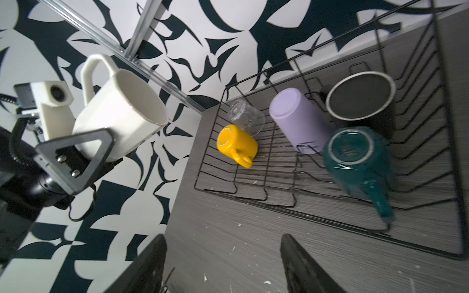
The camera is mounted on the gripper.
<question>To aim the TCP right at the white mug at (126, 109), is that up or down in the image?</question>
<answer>Up from the camera's view.</answer>
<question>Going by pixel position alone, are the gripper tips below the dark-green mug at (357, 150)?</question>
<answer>Yes.</answer>
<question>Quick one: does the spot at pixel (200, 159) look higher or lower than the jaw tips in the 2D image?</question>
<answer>In the 2D image, the spot at pixel (200, 159) appears higher than the jaw tips.</answer>
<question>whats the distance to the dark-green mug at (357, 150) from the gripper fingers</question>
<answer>200 millimetres from the fingertips.</answer>
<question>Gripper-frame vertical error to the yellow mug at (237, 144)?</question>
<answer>Move the gripper 95 millimetres down.</answer>
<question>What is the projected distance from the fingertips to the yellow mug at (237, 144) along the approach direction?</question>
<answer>Approx. 320 millimetres.</answer>
